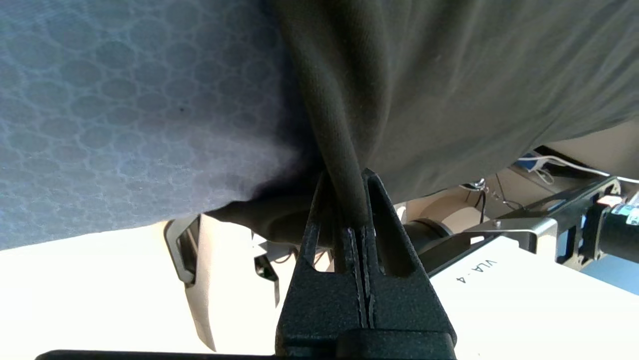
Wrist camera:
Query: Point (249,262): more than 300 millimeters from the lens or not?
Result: yes
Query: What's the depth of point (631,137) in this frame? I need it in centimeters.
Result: 100.6
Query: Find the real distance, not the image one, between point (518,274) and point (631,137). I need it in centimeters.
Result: 104.1
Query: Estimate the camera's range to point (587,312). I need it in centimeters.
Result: 29.1
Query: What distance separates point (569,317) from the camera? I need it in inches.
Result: 11.5
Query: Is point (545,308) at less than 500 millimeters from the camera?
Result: yes
